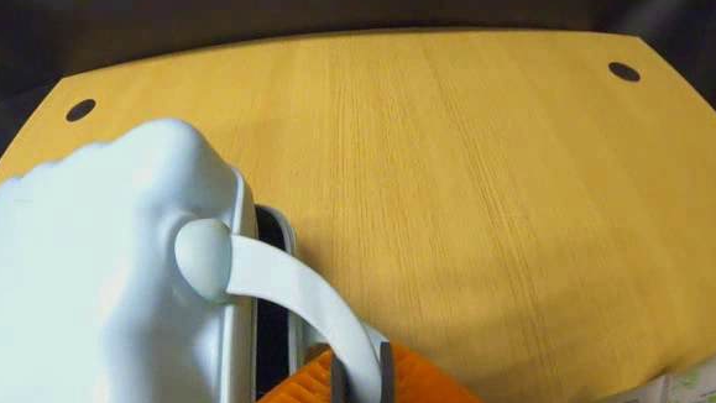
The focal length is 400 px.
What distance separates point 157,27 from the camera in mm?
505

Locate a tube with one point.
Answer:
[679, 388]

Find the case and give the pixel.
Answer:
[85, 340]

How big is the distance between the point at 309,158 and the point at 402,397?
12.36 inches

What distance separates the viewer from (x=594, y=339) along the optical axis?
0.838ft

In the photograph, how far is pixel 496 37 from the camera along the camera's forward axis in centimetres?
52.3

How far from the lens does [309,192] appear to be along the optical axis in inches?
14.37

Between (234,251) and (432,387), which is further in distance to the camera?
(234,251)

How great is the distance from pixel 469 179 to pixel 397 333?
6.94 inches

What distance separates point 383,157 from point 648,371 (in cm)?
33.5

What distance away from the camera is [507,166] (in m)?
0.370

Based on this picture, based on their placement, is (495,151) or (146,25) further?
(146,25)

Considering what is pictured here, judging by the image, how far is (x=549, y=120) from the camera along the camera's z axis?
1.333 ft

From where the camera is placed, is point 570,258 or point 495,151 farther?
point 495,151

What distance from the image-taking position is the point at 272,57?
20.30 inches

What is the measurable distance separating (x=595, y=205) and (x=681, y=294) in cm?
13.5

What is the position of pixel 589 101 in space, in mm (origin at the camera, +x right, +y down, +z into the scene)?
(292, -140, 424)

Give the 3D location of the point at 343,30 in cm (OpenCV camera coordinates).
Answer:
(-2.4, -29.4, 54.7)

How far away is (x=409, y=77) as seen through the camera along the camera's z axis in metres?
0.468
